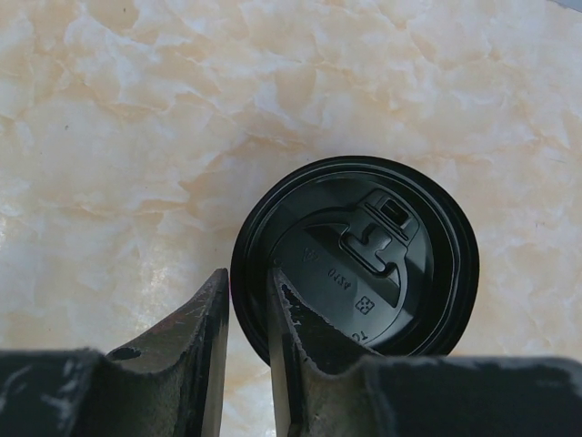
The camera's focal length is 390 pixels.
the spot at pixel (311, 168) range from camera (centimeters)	16.1
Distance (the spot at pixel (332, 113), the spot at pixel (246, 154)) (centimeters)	5.0
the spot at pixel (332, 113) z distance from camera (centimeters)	20.8
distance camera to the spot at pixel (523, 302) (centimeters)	23.5
